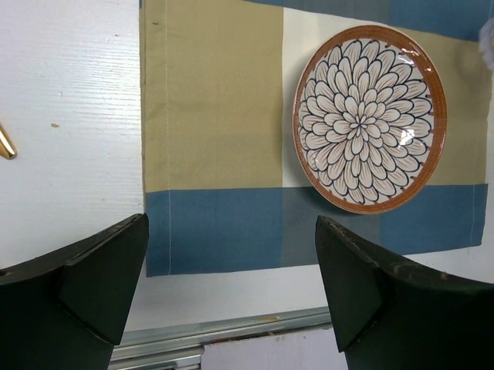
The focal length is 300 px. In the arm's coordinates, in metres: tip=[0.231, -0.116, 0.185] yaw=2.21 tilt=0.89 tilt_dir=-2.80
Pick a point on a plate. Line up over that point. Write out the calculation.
Plate: pixel (369, 107)
Spot straight below the gripper: (181, 196)
Gap right in the image ≈ 0.220 m
Gap up in the image ≈ 0.102 m
Image right, in the arm's axes = (cos(yaw), sin(yaw)) = (cos(2.21), sin(2.21)) = (-0.597, 0.803)
Image up, in the arm's axes = (-sin(yaw), cos(yaw)) = (-0.803, -0.597)
Move = gap right × image right + gap up × image up = 0.220 × (-0.597, 0.803) + 0.102 × (-0.803, -0.597) = (-0.213, 0.116) m
Goal = tip + move = (0.231, -0.116) + (-0.213, 0.116) = (0.018, 0.000) m
Length of the move = √((-0.213)² + 0.116²) = 0.243 m
Lined up already (within 0.02 m)? 0.243 ≥ 0.02, so no
